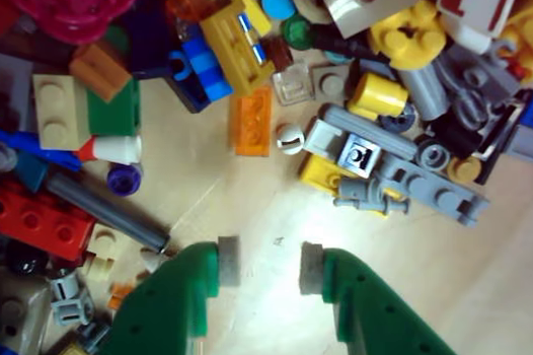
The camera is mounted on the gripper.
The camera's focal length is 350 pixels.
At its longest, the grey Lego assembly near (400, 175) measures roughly 1.3 inches.
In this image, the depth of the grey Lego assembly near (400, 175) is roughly 4.1 inches.
